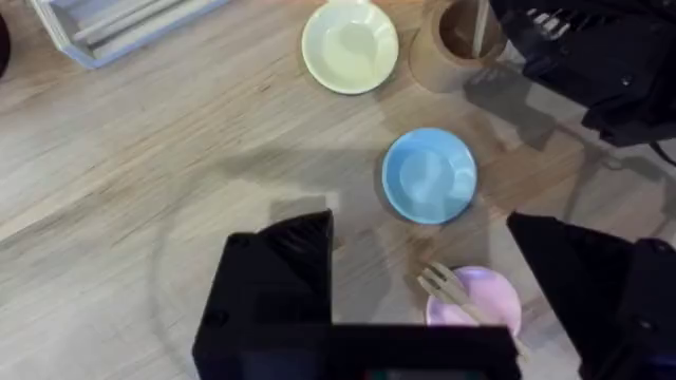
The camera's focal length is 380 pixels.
### Can you tell how far the point at <189, 177> is from the camera?
[A] 46.2 cm
[B] 32.0 cm
[B]

### So how far is the point at <314, 56> from the point at <189, 177>?
[A] 28.4 cm
[B] 14.5 cm
[B]

### checking depth order, the point at <400, 340> or the point at <343, 282> nearer the camera?
[A] the point at <343, 282>
[B] the point at <400, 340>
[B]

### Looking at this photo, is the point at <208, 162> farther from the camera than the point at <637, 78>?
[A] Yes
[B] No
[A]

### Say the depth of the point at <314, 56>.
[A] 48.6 cm
[B] 32.0 cm
[B]

